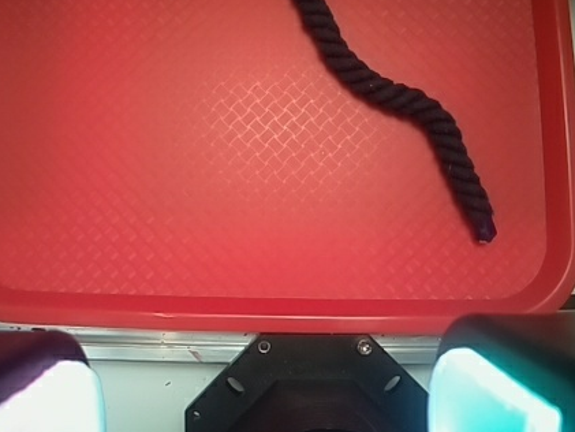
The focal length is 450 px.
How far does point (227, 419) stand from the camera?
0.878ft

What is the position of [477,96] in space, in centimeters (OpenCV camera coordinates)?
(12.6, -7.9, 30.1)

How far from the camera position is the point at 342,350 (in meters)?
0.276

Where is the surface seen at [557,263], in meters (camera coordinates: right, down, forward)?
(0.171, 0.030, 0.290)

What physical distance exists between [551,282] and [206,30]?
0.904 feet

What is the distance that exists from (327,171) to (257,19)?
11.3 centimetres

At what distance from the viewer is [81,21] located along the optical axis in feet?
0.954

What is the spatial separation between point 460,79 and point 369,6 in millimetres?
79

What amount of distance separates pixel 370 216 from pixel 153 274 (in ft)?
0.469

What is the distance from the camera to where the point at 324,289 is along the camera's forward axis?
287 mm

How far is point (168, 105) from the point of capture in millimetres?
290

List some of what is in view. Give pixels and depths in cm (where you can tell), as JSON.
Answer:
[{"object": "red tray", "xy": [109, 287], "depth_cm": 28.2}, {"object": "long dark blue twisted rope", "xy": [388, 88]}]

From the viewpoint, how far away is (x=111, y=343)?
0.932 ft

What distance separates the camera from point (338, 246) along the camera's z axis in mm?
289

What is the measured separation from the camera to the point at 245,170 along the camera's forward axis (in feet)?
0.951
